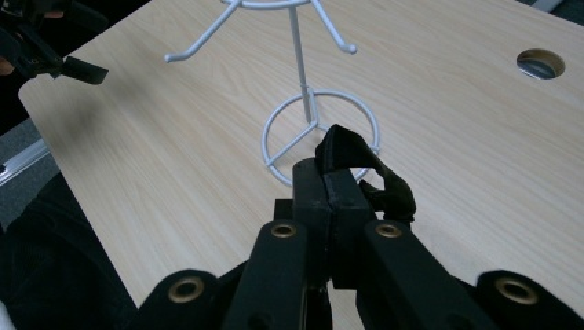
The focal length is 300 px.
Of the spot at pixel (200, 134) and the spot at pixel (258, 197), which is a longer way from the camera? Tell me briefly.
The more distant is the spot at pixel (200, 134).
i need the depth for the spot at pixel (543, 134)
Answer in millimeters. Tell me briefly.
313 mm.
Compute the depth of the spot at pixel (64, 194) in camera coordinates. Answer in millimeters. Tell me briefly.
I'd say 391 mm.
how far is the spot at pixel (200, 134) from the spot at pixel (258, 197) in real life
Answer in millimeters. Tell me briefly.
Roughly 121 mm.
